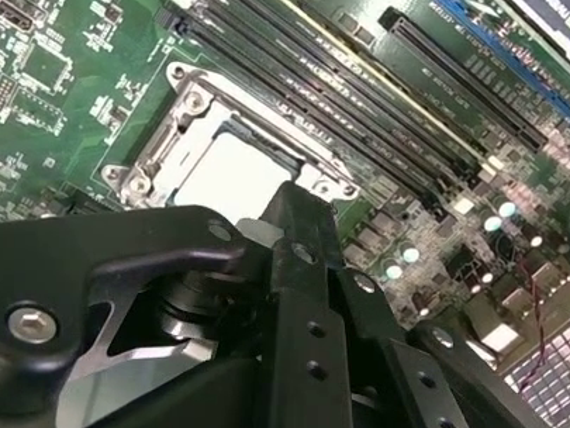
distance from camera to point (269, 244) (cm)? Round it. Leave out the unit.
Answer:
13
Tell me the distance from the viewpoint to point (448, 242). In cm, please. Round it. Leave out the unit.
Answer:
29
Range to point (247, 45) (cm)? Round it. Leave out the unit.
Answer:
23
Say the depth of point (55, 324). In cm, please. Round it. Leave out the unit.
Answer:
7
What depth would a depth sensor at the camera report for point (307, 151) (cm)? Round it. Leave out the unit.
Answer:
25
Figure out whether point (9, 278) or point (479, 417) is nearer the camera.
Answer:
point (9, 278)
